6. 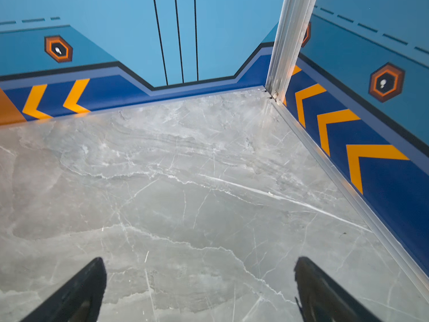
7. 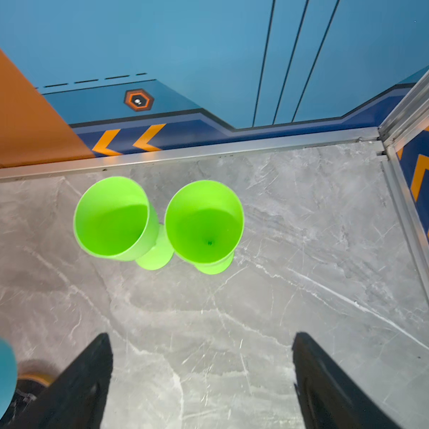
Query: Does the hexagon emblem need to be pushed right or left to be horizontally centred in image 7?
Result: Right
